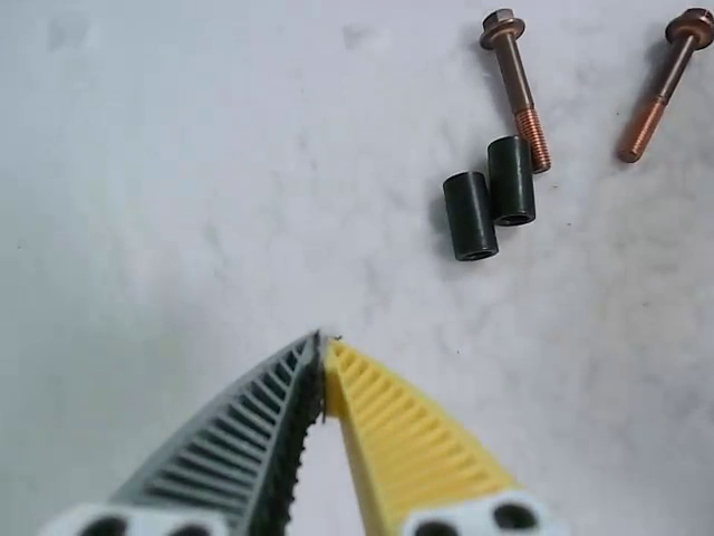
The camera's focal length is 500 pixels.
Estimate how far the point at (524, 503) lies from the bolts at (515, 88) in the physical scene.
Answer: Somewhere around 18.8 centimetres.
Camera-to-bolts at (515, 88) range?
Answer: Roughly 22.1 centimetres.
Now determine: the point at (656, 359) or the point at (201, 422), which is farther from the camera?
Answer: It's the point at (656, 359).
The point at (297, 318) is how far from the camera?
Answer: Depth: 21.2 centimetres.
